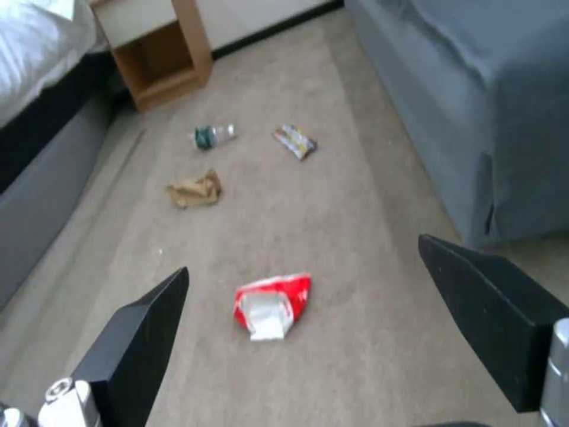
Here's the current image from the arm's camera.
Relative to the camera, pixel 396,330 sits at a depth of 49cm.
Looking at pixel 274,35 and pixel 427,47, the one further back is pixel 274,35.
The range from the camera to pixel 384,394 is 44cm.
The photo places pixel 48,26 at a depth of 113cm.
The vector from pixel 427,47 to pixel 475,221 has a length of 23cm.
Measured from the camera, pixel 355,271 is 59cm away.
